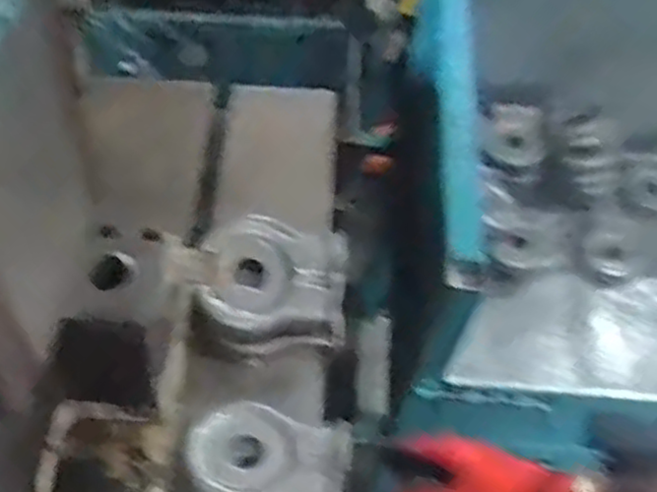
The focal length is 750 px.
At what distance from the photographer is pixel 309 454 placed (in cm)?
57.1

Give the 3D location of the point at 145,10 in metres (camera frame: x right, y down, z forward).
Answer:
(-0.413, -0.518, 1.698)

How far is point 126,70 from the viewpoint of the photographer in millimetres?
1834

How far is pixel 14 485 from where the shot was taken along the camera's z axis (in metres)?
0.45

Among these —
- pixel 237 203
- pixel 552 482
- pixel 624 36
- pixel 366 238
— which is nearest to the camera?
pixel 552 482

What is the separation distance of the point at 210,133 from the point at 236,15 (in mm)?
979

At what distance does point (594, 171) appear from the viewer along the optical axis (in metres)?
1.37

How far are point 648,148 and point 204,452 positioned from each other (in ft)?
3.60

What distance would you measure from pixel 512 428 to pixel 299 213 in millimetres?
438

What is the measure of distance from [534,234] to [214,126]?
0.67 m

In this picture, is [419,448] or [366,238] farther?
[366,238]

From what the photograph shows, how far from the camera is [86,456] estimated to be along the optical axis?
554mm

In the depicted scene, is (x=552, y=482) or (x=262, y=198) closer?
(x=552, y=482)

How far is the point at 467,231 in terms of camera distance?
4.062ft

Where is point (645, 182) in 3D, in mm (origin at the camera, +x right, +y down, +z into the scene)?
(530, -99, 1381)

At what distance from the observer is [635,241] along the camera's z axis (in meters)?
1.44

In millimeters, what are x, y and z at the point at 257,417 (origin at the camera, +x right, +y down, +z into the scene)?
(-58, 139, 589)

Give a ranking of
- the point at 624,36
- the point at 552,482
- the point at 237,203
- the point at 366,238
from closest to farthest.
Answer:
the point at 552,482 → the point at 237,203 → the point at 624,36 → the point at 366,238

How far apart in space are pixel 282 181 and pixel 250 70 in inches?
44.62

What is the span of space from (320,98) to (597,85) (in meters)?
0.77

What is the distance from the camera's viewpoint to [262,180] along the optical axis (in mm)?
832

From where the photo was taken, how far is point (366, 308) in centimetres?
171.2

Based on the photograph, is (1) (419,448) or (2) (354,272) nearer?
(1) (419,448)
